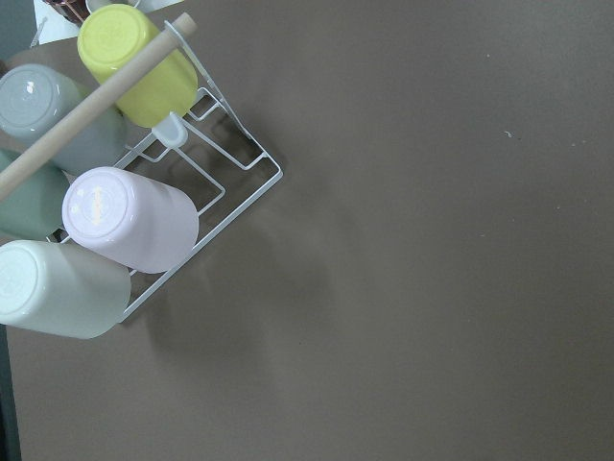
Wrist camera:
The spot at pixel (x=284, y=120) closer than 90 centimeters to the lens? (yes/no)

Yes

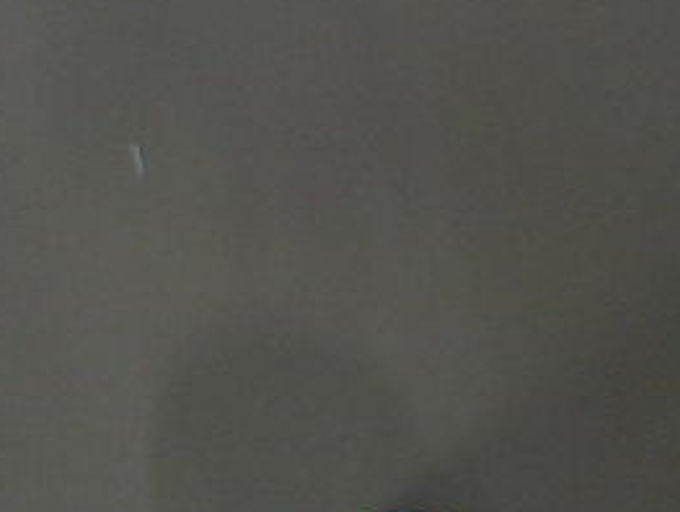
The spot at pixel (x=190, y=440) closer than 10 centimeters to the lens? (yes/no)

No

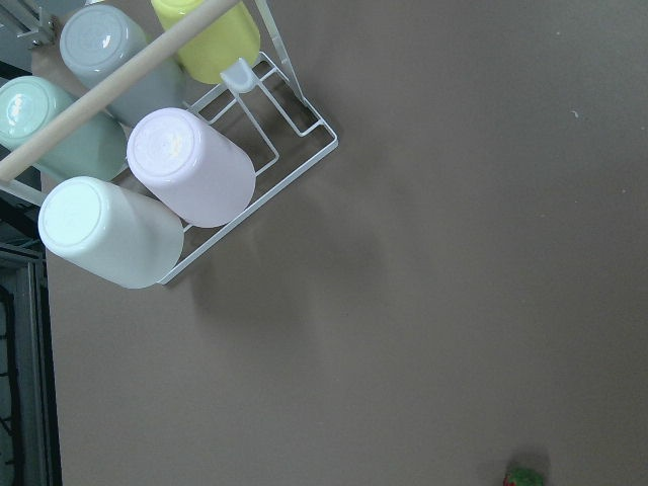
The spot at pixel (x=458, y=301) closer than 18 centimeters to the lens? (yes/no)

No

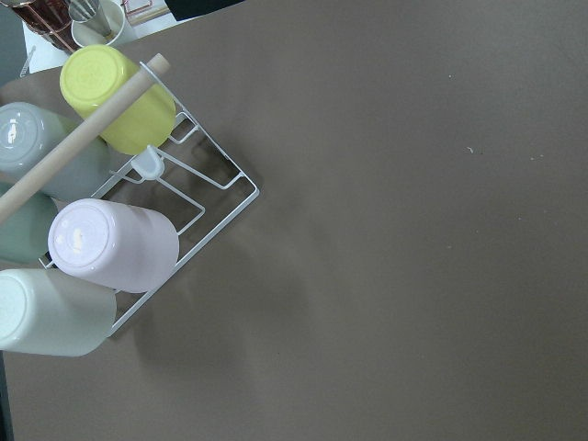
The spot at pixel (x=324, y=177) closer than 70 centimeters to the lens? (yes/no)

Yes

